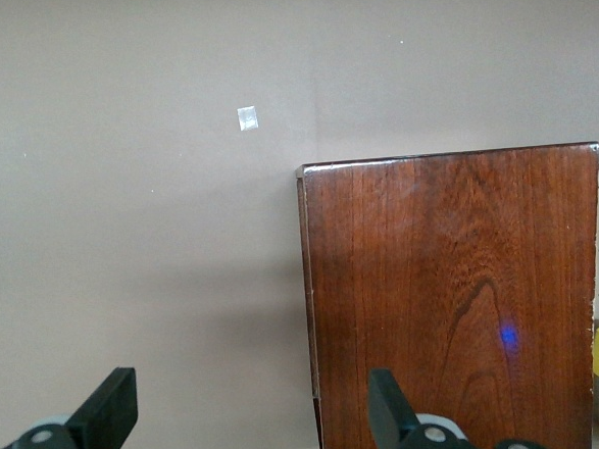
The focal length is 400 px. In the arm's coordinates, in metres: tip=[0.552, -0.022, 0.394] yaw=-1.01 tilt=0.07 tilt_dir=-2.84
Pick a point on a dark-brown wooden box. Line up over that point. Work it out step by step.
Dark-brown wooden box: at (449, 264)
Spot straight below the gripper: (274, 234)
Offset right in the picture ≈ 0.160 m
Offset up in the picture ≈ 0.002 m
Picture right, in the arm's axes = (cos(yaw), sin(yaw)) = (cos(-1.01), sin(-1.01)) = (0.532, -0.847)
Picture up, in the arm's axes = (-sin(yaw), cos(yaw)) = (0.847, 0.532)
Move = offset right × picture right + offset up × picture up = 0.160 × (0.532, -0.847) + 0.002 × (0.847, 0.532) = (0.087, -0.134) m
Goal = tip + move = (0.552, -0.022) + (0.087, -0.134) = (0.639, -0.156) m
Length of the move = √(0.087² + (-0.134)²) = 0.160 m
Already lined up (within 0.02 m)? 0.160 ≥ 0.02, so no
